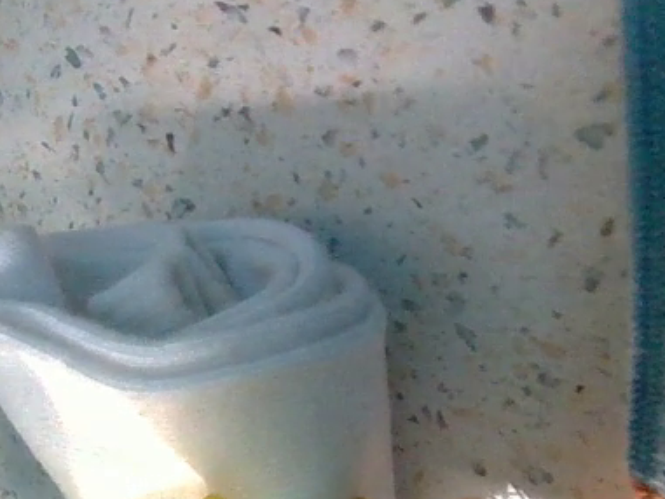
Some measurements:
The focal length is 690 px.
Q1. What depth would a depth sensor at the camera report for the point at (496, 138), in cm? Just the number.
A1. 9.4

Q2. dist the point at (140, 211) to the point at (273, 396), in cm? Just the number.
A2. 6.6

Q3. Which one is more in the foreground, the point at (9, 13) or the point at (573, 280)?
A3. point at (573, 280)

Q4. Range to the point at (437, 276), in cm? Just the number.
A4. 10.2

